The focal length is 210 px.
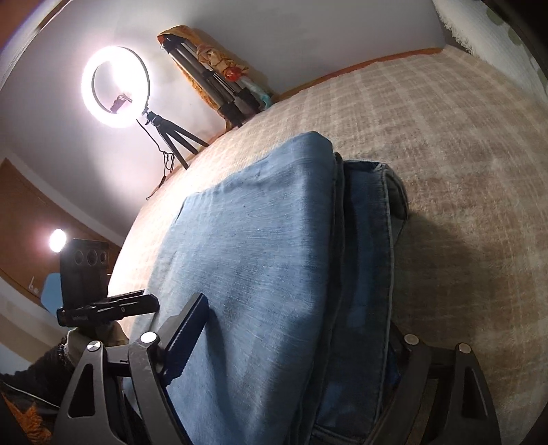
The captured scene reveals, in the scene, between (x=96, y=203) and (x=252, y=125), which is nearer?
(x=252, y=125)

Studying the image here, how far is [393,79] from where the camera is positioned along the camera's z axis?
0.203m

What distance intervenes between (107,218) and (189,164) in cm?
134.3

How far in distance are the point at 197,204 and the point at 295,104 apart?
0.847ft

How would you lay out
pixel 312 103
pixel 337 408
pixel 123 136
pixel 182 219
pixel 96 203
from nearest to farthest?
pixel 337 408
pixel 182 219
pixel 312 103
pixel 123 136
pixel 96 203

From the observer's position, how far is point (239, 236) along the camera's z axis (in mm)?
127

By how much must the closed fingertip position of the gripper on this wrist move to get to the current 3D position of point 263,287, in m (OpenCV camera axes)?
(-0.007, -0.013, -0.034)

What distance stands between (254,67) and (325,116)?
283mm

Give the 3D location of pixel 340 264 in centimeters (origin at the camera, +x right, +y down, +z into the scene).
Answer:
(2.8, 1.2, 8.8)

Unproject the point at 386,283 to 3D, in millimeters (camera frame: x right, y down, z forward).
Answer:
(47, 20, 78)

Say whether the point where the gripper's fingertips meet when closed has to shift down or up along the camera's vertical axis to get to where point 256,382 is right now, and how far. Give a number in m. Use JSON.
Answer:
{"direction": "down", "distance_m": 0.023}

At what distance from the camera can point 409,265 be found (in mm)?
102

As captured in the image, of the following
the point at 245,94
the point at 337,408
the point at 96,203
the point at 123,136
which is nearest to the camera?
the point at 337,408

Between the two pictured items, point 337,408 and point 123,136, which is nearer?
point 337,408

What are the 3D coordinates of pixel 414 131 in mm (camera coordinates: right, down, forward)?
(128, -96, 144)

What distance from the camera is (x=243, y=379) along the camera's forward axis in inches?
3.01

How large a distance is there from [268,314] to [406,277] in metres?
0.078

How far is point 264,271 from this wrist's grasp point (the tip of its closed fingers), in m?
0.037

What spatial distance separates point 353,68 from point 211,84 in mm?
303

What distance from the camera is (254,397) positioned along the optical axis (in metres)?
0.068

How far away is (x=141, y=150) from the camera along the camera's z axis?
25.14 inches

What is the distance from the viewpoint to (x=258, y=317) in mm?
88

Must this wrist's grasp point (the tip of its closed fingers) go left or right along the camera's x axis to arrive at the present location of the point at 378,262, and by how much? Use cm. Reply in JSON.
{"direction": "right", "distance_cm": 4.4}

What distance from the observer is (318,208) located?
3.65 inches

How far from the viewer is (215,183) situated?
0.334 metres

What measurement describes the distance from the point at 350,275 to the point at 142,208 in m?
0.938

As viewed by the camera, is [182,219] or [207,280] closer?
[207,280]
